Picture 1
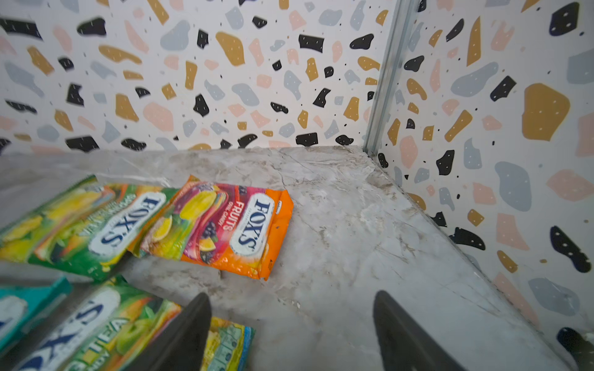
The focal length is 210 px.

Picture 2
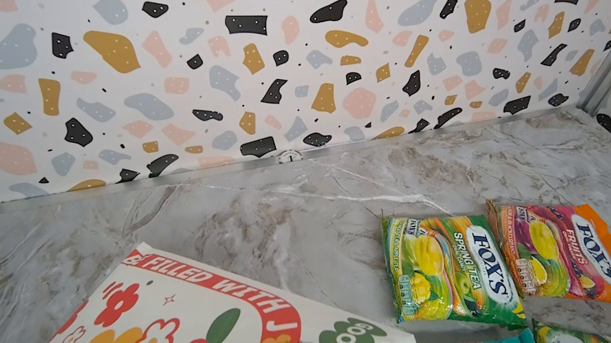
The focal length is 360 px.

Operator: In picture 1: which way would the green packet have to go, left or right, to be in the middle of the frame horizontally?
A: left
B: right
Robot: B
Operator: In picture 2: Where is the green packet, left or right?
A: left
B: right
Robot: B
